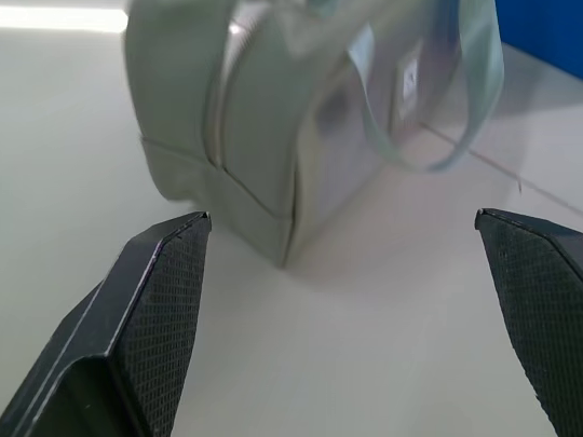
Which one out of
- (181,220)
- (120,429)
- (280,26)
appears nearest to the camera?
(120,429)

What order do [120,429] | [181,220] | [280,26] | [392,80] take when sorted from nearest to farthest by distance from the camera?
[120,429] → [181,220] → [280,26] → [392,80]

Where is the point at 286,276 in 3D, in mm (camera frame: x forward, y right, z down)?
(259, -3, 35)

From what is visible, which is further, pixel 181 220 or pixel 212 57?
pixel 212 57

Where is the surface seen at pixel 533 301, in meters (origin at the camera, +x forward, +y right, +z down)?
(0.077, 0.044, 0.015)

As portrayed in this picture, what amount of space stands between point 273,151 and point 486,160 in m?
0.221

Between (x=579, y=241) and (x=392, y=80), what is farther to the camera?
(x=392, y=80)

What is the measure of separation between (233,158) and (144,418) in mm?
151

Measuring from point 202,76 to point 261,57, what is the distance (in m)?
0.031

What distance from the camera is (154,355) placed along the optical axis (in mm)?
68

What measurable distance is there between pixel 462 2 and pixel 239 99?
0.154 meters

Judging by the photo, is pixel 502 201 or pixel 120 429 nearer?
pixel 120 429

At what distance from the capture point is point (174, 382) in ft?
0.242

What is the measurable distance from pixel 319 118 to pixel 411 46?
3.50 inches

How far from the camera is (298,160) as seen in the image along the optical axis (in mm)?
186

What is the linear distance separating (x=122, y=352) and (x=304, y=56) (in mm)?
138

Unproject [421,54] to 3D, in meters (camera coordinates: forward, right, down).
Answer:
(0.250, 0.078, -0.099)

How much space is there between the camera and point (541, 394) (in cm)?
7.5

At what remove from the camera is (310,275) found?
0.852ft

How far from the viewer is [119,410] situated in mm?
62

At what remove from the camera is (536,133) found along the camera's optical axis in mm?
356

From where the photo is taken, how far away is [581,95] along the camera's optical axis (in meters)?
0.390

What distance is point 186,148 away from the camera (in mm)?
215
